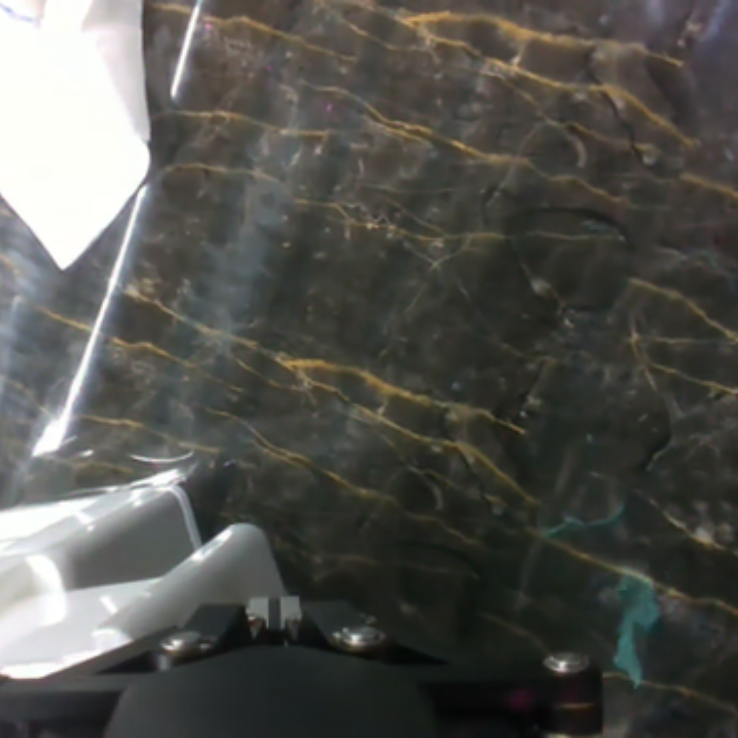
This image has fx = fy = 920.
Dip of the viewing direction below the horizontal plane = 73 degrees
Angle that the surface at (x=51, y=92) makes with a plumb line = 68 degrees
